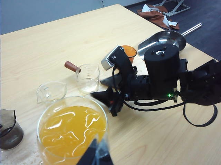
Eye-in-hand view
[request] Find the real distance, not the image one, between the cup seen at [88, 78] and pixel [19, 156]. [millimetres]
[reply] 245 millimetres.
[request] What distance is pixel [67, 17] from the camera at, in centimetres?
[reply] 67.3 centimetres.
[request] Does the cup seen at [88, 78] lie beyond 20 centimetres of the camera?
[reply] Yes.
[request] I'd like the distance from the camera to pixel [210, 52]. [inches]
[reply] 81.7 inches.
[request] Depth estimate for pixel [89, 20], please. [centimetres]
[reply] 68.0 centimetres.
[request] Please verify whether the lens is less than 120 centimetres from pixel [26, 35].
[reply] Yes.
